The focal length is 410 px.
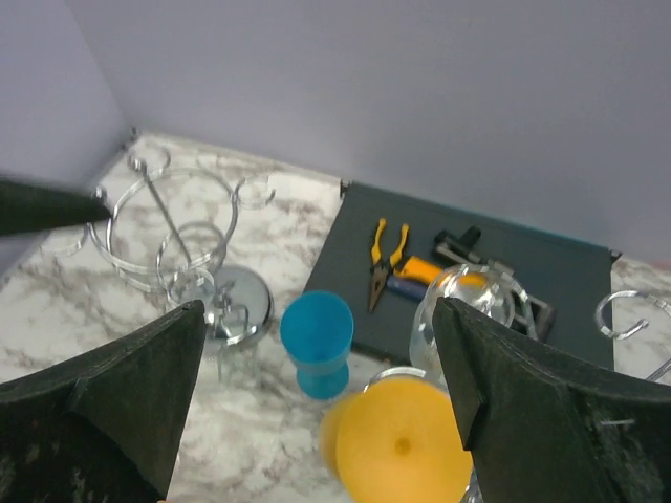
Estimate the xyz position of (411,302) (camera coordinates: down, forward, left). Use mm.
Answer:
(70, 605, -107)

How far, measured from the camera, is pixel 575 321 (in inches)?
23.20

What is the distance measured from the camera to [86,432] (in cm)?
7.8

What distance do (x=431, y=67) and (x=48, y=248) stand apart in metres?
0.69

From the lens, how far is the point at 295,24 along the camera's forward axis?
58.3cm

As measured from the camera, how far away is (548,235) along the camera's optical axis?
0.68 metres

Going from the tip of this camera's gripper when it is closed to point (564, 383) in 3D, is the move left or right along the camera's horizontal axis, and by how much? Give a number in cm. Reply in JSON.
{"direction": "right", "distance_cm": 4.6}

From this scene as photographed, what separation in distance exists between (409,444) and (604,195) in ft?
1.90

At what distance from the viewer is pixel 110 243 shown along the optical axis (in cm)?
71.0

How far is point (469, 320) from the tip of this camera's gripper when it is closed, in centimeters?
5.3

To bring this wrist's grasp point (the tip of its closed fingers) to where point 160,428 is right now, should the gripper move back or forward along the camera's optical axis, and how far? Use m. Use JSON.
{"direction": "back", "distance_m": 0.040}

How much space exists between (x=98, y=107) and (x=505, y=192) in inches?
31.03

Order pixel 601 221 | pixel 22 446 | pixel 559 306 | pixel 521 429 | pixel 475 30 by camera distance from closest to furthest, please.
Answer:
pixel 22 446
pixel 521 429
pixel 475 30
pixel 559 306
pixel 601 221

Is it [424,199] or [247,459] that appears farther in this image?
[424,199]

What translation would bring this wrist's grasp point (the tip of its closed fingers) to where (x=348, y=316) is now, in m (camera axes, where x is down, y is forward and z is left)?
(0.051, 0.315, -0.017)

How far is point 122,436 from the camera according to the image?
90 mm

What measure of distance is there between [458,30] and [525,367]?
54.2 centimetres

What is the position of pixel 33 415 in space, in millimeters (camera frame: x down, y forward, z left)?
(26, 65, 49)

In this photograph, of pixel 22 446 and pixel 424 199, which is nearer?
pixel 22 446

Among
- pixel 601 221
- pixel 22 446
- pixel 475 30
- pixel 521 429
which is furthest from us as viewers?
pixel 601 221

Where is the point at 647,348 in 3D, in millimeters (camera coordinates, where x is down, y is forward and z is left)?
(142, 614, -467)

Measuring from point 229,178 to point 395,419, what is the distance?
66.3 centimetres

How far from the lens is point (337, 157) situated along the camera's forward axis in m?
0.76

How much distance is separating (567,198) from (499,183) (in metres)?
0.11

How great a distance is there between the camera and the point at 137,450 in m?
0.10

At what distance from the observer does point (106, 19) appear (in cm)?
68.8
